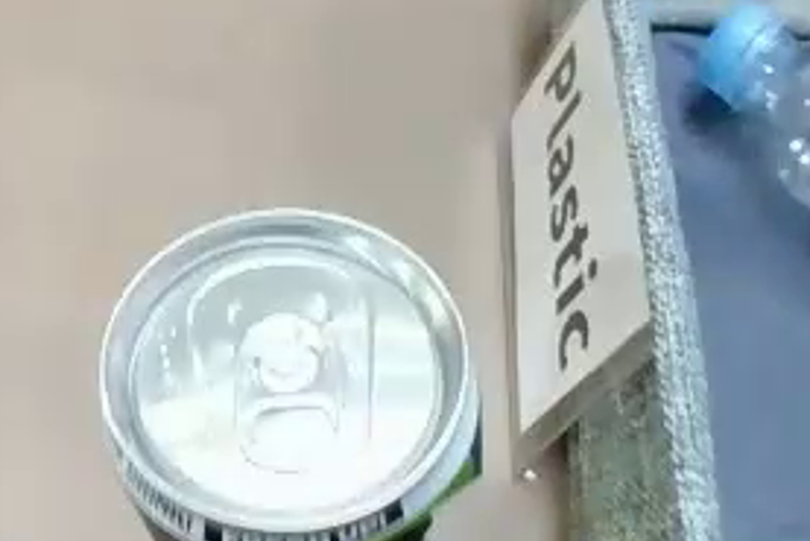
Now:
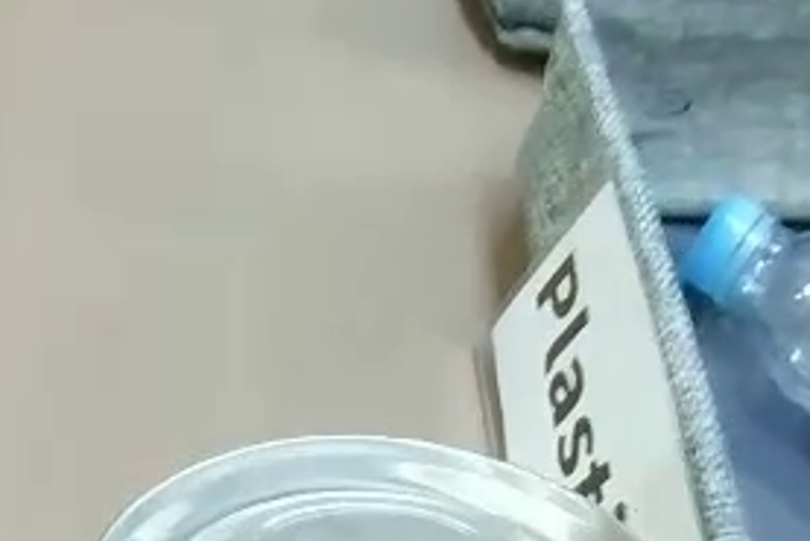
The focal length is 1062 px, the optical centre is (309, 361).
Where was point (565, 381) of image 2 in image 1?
[561, 157]
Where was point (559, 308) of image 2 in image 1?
[560, 94]
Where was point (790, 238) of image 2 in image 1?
[799, 46]
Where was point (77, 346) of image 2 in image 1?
[132, 131]
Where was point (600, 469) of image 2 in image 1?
[580, 232]
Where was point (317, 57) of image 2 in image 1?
out of view
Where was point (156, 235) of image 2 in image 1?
[210, 37]
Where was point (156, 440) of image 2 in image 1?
[197, 211]
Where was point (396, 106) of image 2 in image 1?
out of view
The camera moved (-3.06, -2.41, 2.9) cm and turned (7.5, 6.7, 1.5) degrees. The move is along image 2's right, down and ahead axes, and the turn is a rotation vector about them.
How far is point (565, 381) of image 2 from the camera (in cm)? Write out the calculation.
Match in image 1: (561, 157)
Lens distortion: small
With the camera's turn undone = (561, 157) rotated by (-7.5, -6.7, -1.5) degrees = (426, 296)
Disparity in x = 426 - 565 = -139 px
Pixels from centre = 426 - 309 = 117 px
Depth = (focal length · move right - pixels from centre · move ahead) / disparity = (1062 · (-3.06) - 117 · 2.9) / (-139) = (-3249.72 - 339.3) / (-139) = -3589.02 / (-139) = 25.8 cm
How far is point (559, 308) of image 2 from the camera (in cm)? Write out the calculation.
Match in image 1: (560, 94)
Lens distortion: too large to triangulate
Estimated depth ≈ 27.2 cm
